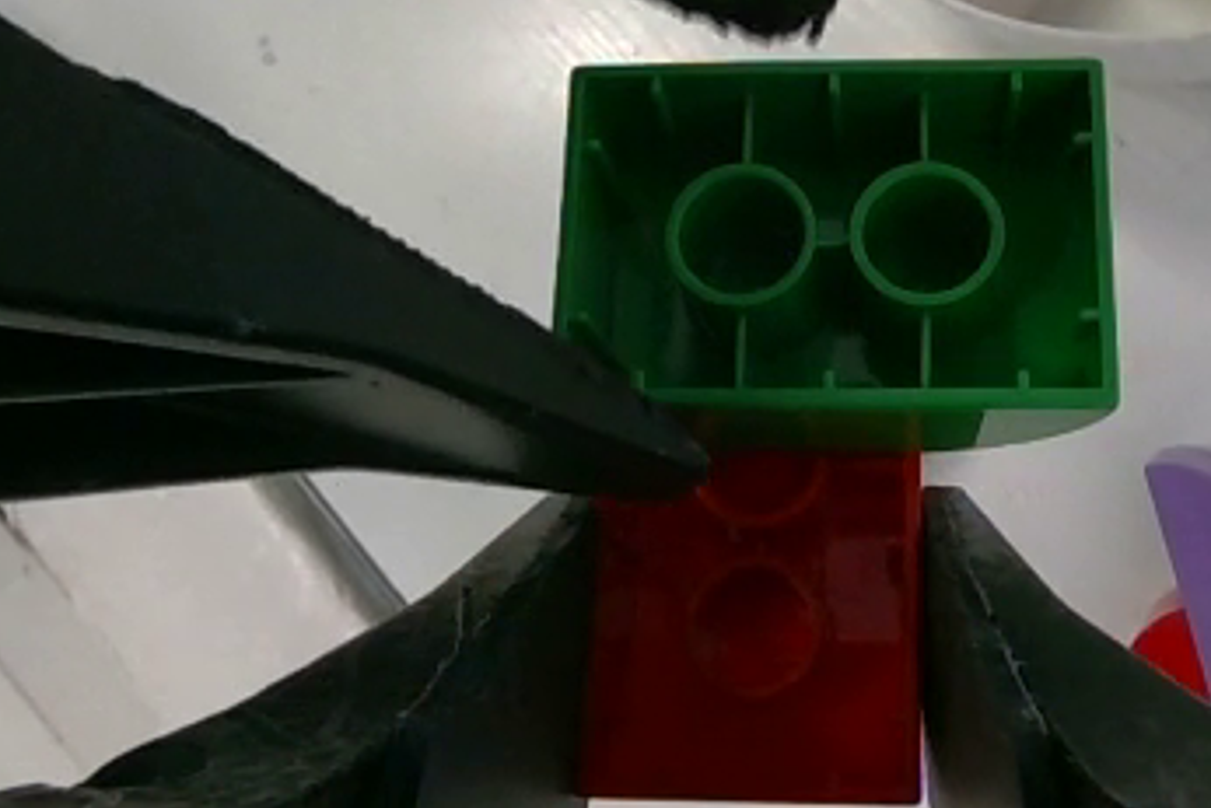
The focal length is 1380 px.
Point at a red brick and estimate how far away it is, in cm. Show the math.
Location: (757, 662)
Edge pixels: (592, 622), (914, 629)
Apparent size = √((914 − 592)² + (629 − 622)²) = 322 px
True size ≈ 3.0 cm
Distance from the camera = focal length × true size ÷ apparent size = 1380 × 3.0 ÷ 322 = 12.9 cm
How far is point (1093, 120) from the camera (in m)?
0.12
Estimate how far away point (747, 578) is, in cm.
12.9
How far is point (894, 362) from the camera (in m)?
0.12
